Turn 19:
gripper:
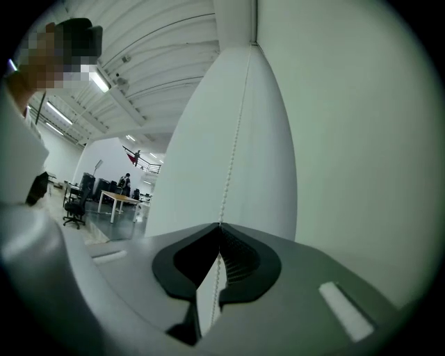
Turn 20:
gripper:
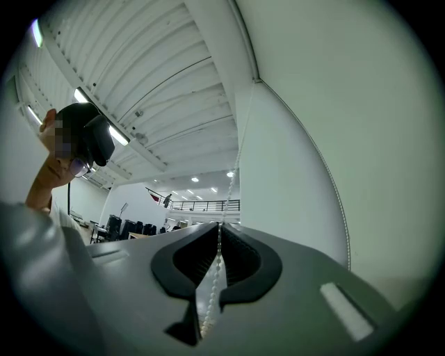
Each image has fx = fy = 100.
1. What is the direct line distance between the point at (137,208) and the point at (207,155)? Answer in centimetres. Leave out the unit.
384.7
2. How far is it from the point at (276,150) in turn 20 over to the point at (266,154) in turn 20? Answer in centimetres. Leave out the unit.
2.9
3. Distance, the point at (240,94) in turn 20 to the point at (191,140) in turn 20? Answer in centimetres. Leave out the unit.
119.5
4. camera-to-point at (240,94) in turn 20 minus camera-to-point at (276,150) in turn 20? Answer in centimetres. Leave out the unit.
30.1
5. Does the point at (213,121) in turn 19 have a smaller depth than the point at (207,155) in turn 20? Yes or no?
yes
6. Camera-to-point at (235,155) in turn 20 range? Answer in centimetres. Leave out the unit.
167.9
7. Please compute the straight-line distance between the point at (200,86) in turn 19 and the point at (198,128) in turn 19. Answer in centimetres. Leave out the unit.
15.9
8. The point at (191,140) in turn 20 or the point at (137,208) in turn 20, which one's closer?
point at (191,140) in turn 20
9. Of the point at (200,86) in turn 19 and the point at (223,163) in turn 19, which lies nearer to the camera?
point at (223,163) in turn 19
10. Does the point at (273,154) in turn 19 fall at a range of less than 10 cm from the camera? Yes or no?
no
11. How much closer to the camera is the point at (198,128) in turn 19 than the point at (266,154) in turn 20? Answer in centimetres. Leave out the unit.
8.4
